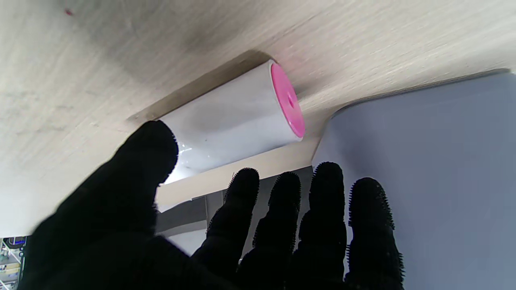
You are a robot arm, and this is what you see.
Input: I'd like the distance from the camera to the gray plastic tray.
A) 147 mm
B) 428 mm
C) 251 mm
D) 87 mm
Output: A) 147 mm
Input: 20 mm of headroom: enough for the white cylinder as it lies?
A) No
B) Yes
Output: A) No
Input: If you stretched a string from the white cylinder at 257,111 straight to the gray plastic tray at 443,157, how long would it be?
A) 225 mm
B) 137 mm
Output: B) 137 mm
